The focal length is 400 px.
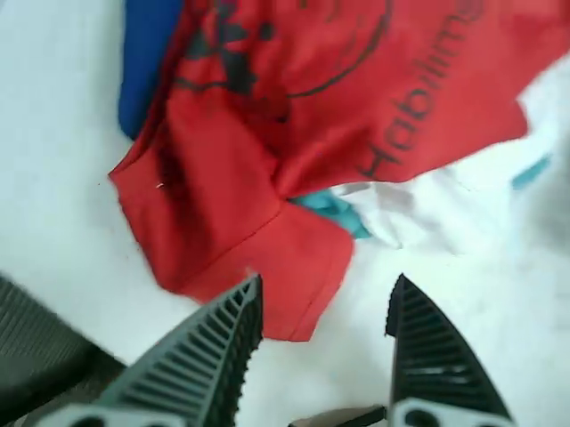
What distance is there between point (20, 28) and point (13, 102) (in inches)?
2.29

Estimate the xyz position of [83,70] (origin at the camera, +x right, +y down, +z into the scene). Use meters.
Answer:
(-0.153, -0.109, 0.304)

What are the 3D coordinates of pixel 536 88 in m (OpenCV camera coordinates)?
(0.159, -0.080, 0.255)

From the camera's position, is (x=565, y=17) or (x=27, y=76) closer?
(x=565, y=17)

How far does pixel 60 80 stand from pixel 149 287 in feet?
0.564

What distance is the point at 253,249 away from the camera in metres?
0.207

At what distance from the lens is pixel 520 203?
258mm

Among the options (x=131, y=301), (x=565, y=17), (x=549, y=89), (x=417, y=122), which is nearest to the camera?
(x=417, y=122)

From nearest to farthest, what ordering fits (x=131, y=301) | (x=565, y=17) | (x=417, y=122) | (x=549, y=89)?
(x=417, y=122) → (x=565, y=17) → (x=549, y=89) → (x=131, y=301)

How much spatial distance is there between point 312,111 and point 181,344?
13.7cm

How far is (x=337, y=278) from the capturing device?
23.7cm

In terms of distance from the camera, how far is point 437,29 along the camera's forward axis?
185 mm

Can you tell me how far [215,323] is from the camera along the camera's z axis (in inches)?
4.03

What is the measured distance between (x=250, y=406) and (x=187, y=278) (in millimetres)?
125

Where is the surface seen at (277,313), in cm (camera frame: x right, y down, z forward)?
(-0.5, 5.8, 23.6)

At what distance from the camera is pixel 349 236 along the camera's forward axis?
23.9 centimetres

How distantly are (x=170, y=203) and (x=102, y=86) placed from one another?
0.143m

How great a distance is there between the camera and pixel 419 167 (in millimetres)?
187

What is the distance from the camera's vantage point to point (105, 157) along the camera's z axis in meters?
0.301

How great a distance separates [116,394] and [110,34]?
29.6 cm

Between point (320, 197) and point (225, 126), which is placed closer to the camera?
point (225, 126)

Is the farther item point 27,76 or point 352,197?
point 27,76

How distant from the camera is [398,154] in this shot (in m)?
0.185
